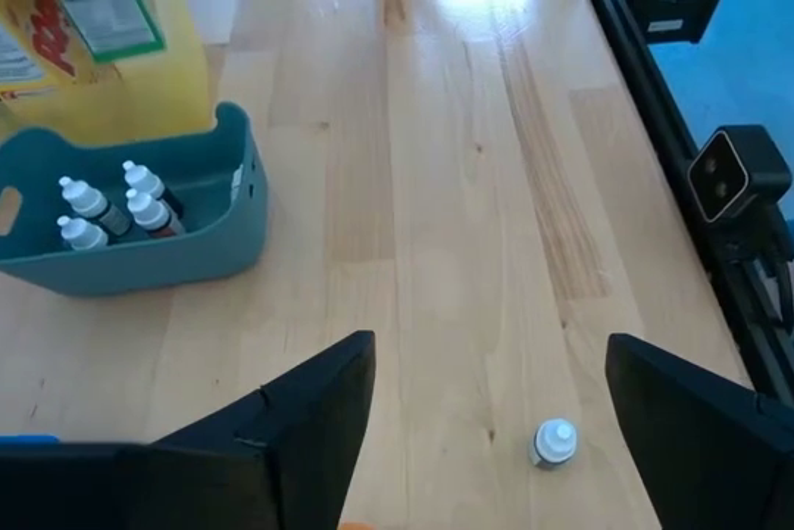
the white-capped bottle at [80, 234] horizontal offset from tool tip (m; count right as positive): -0.222
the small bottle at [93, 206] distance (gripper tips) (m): 0.300
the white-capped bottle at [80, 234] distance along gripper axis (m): 0.165
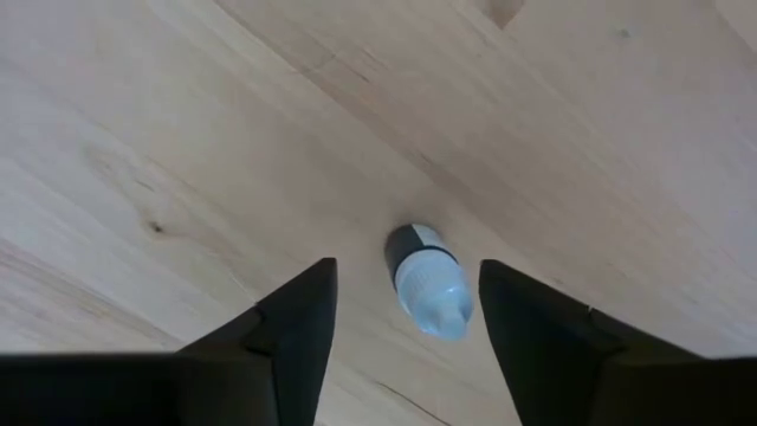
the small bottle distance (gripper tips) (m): 0.016
